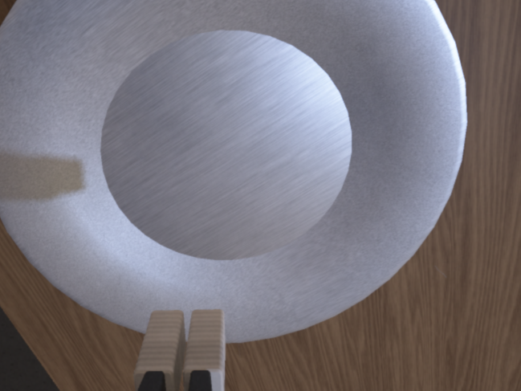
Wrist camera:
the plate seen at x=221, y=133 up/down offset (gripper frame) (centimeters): up 4.2
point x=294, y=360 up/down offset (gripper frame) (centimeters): down 13.6
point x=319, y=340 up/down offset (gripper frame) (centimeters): down 11.7
